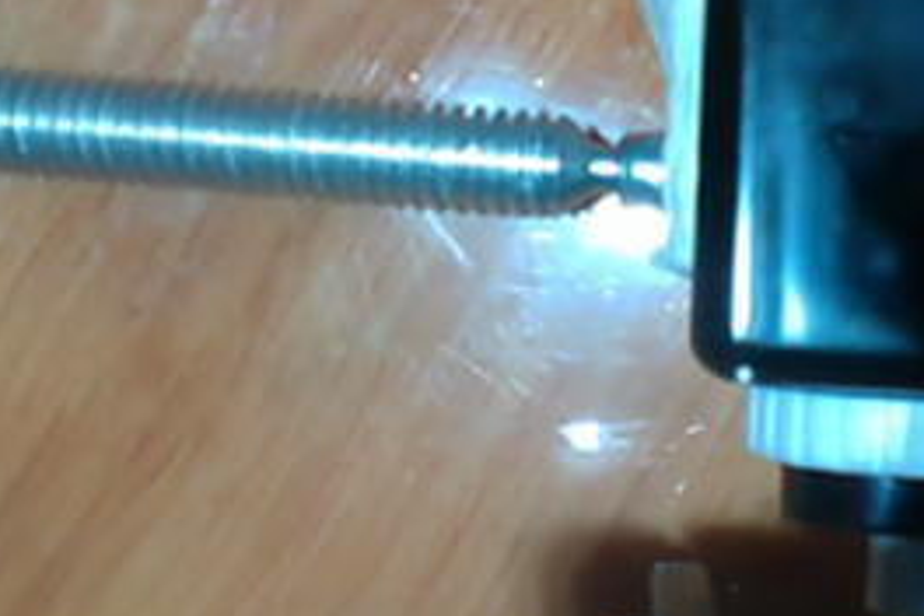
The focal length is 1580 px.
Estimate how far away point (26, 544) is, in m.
0.246
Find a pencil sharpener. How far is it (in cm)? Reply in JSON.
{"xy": [915, 120], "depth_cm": 15.2}
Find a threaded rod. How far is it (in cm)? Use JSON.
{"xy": [78, 124], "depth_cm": 22.1}
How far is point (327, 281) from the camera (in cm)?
24.3
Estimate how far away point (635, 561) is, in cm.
23.9
